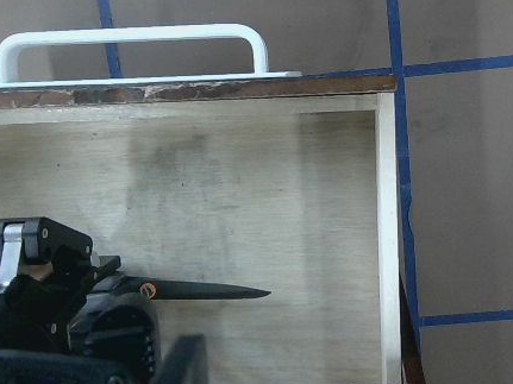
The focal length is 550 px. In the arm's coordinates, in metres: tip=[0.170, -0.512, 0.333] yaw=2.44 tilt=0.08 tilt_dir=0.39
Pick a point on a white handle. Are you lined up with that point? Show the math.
White handle: pixel (13, 45)
Going straight down, the gripper lands at: (359, 175)
Gap right in the image: about -0.212 m
Gap up in the image: about 0.092 m
Image right, in the arm's axes = (cos(yaw), sin(yaw)) = (cos(2.44), sin(2.44)) = (-0.764, 0.645)
Image up, in the arm's axes = (-sin(yaw), cos(yaw)) = (-0.645, -0.764)
Move = gap right * image right + gap up * image up = -0.212 * (-0.764, 0.645) + 0.092 * (-0.645, -0.764) = (0.103, -0.207) m
New position = tip + move = (0.170, -0.512) + (0.103, -0.207) = (0.273, -0.719) m
Length of the move = sqrt(0.103^2 + (-0.207)^2) = 0.231 m
Lined up (within 0.02 m)? 0.231 >= 0.02, so no
